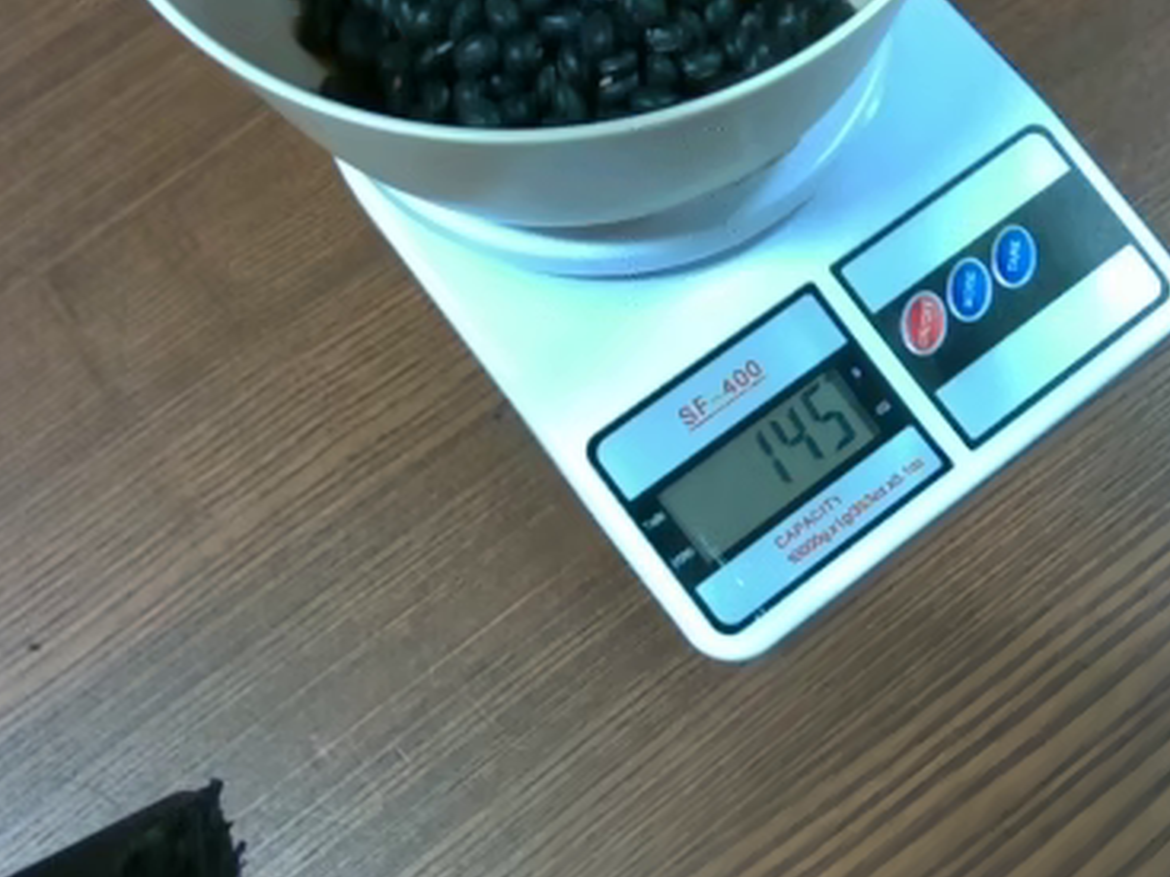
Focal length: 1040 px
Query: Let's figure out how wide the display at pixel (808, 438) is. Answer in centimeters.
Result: 2.0 cm
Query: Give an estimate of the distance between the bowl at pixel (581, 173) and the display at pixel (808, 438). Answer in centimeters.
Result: 8.7 cm
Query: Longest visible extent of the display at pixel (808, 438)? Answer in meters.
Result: 0.052 m
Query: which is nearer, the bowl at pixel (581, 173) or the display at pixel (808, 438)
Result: the bowl
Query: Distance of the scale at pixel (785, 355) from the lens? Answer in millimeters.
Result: 245 mm
